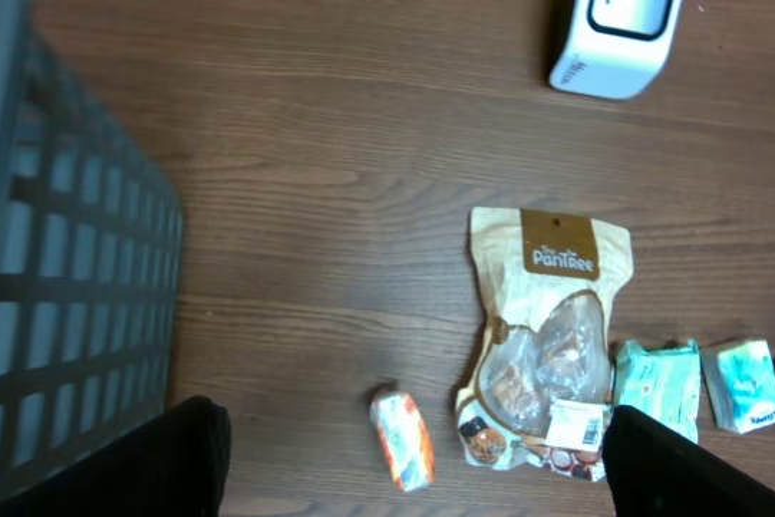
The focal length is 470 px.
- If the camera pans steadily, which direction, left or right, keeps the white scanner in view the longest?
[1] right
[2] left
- 1
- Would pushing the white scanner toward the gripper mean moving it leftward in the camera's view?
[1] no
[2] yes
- 2
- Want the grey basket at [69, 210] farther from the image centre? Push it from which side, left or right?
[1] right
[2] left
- 1
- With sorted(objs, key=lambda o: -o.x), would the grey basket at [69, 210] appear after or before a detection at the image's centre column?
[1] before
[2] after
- 2
